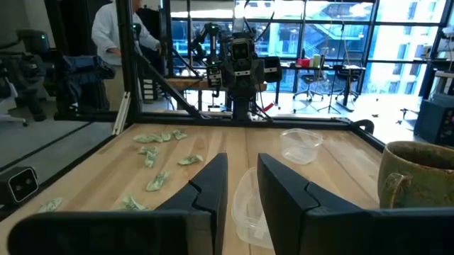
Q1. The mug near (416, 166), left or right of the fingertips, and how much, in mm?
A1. 236 mm right or so.

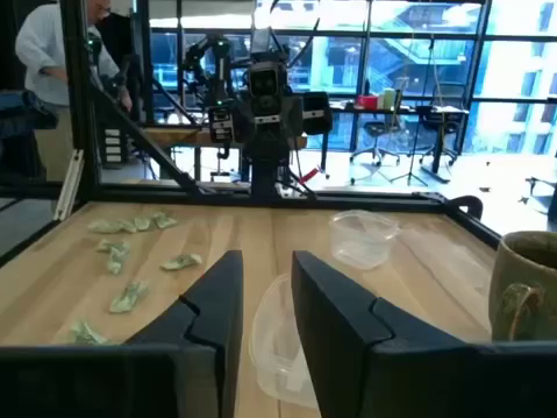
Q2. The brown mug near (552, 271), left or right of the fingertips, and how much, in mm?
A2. 236 mm right or so.

